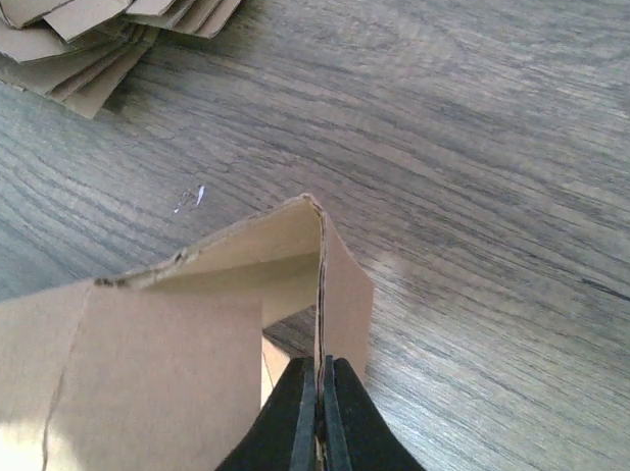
From the camera's point of view, which is nearer: the point at (567, 282) or the point at (51, 173)?
Answer:
the point at (567, 282)
How much distance separates the camera from the point at (491, 420), in centimeters? Round it. Spell it out.
Answer:
sixteen centimetres
Now determine: the point at (267, 351) or the point at (133, 227), which is farther from the camera?
Answer:
the point at (133, 227)
